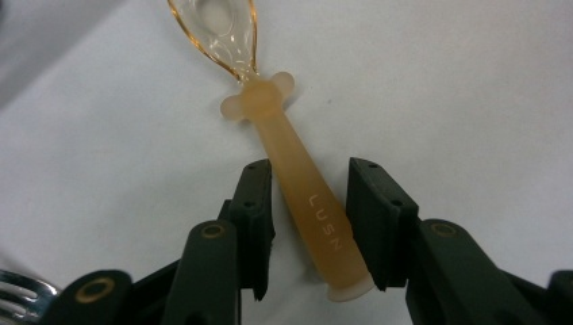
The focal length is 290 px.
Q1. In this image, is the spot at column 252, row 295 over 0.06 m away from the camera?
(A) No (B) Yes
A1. (B)

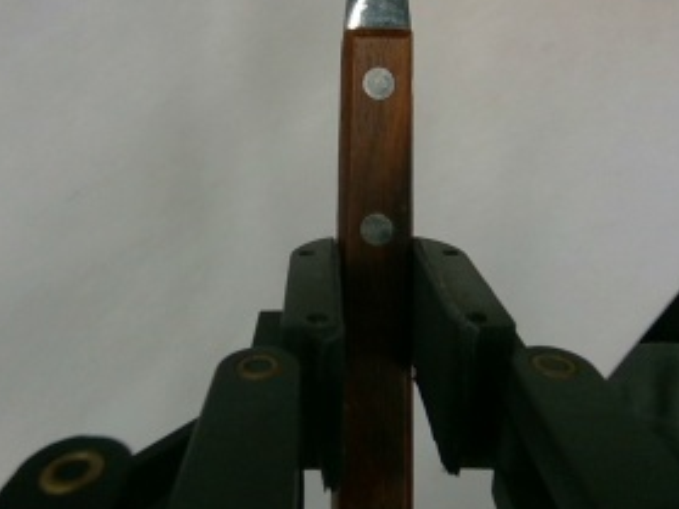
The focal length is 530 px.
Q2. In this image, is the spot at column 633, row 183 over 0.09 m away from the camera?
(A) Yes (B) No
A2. (A)

